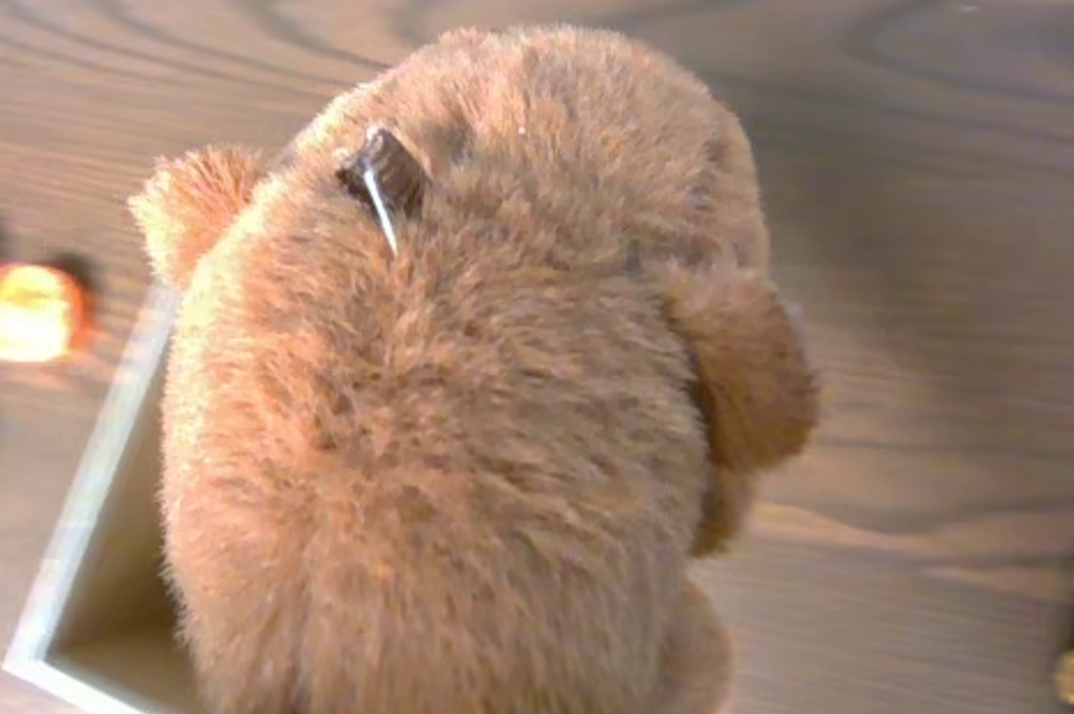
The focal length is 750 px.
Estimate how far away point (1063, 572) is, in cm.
32.1
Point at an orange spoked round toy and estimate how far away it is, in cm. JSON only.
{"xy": [31, 314], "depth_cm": 39.8}
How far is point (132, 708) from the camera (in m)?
0.28
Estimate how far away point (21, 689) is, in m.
0.39
